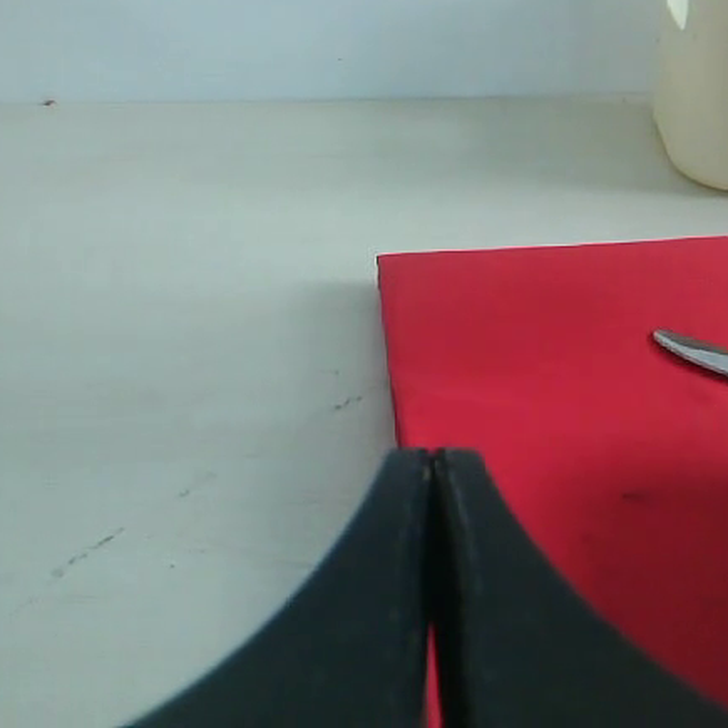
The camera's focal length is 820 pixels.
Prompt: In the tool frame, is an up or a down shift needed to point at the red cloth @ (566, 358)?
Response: down

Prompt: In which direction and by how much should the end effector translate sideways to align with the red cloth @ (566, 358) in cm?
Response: right: 6.1

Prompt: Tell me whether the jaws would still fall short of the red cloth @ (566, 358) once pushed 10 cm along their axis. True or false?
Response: True

